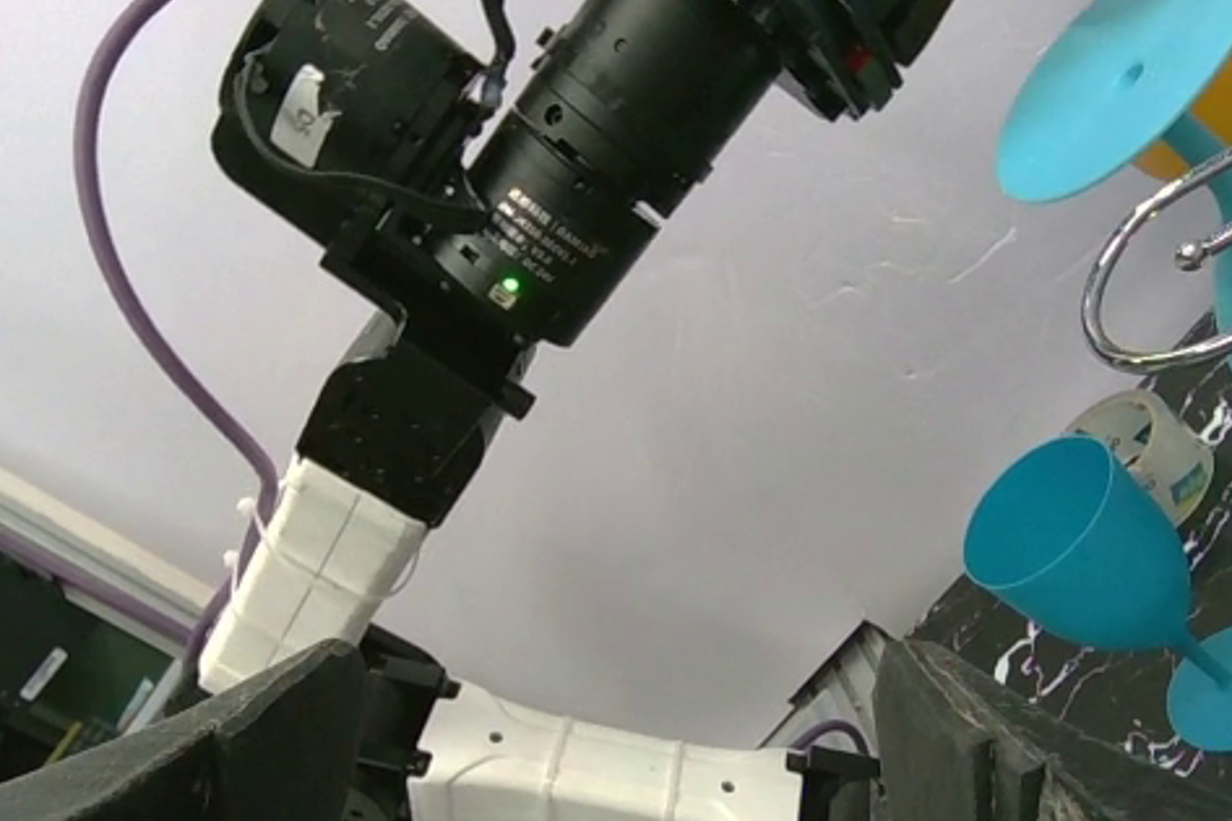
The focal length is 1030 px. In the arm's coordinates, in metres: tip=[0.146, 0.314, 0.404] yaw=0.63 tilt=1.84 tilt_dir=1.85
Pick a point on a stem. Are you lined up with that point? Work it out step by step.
Stem: pixel (1189, 647)
Where the gripper would land if it went straight down: below the image
Offset right in the image: about 0.034 m
Offset up in the image: about 0.289 m
Image right, in the arm's axes = (cos(yaw), sin(yaw)) = (cos(0.63), sin(0.63)) = (0.808, 0.589)
Image up, in the arm's axes = (-sin(yaw), cos(yaw)) = (-0.589, 0.808)
Move = offset right * image right + offset up * image up = 0.034 * (0.808, 0.589) + 0.289 * (-0.589, 0.808) = (-0.143, 0.254) m
New position = tip + move = (0.146, 0.314) + (-0.143, 0.254) = (0.003, 0.568) m
Length of the move = sqrt((-0.143)^2 + 0.254^2) = 0.291 m
Lined up (within 0.02 m)? 0.291 >= 0.02, so no
